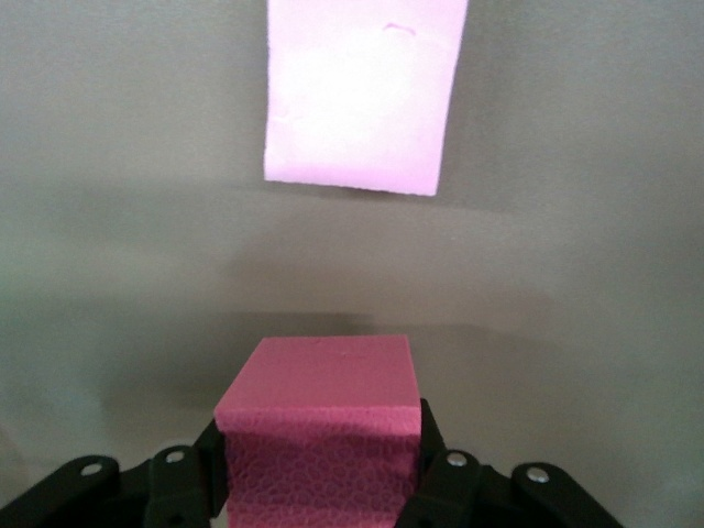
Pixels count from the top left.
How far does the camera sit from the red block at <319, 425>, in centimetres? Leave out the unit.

11.8

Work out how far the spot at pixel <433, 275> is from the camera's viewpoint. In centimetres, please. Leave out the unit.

20.8

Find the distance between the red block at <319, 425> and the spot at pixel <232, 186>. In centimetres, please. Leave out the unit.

13.2

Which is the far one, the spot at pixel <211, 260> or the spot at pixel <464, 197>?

spot at pixel <211, 260>

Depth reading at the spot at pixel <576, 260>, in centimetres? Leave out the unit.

20.0

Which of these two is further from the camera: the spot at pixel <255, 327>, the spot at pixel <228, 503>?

spot at pixel <255, 327>

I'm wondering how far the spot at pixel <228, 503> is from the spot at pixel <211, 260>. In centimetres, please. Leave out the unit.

13.0

